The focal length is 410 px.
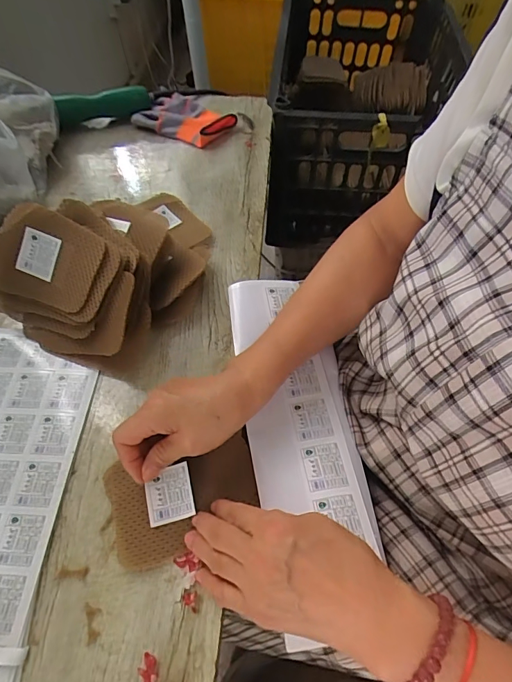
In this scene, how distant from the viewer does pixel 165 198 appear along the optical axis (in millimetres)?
566

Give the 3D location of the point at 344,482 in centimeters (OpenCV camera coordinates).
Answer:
(7.3, 11.8, 34.3)

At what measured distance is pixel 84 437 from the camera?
395 millimetres

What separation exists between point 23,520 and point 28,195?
16.04 inches

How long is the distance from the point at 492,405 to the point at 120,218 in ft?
1.387

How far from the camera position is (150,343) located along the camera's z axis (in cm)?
43.7

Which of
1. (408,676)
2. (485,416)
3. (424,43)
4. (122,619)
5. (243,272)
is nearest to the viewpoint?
(485,416)

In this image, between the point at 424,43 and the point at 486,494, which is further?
the point at 424,43

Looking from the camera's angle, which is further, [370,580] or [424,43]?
[424,43]

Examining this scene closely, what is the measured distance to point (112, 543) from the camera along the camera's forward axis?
34.3cm

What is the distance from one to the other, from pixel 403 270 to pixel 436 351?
7.6 centimetres

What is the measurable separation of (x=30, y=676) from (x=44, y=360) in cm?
26.9

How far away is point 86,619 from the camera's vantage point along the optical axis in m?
0.315

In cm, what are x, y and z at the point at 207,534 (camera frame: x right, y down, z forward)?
(-3.6, 14.3, 30.6)

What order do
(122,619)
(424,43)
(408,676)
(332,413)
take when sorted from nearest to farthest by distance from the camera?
(408,676), (122,619), (332,413), (424,43)

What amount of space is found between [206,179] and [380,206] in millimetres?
295

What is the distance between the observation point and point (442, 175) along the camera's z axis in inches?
11.10

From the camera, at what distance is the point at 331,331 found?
383 mm

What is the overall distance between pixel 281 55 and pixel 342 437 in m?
0.713

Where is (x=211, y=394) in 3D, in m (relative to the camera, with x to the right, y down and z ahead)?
(-0.036, 0.044, 0.336)

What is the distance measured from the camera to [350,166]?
2.237 feet

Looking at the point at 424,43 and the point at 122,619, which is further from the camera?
the point at 424,43

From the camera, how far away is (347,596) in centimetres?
25.2
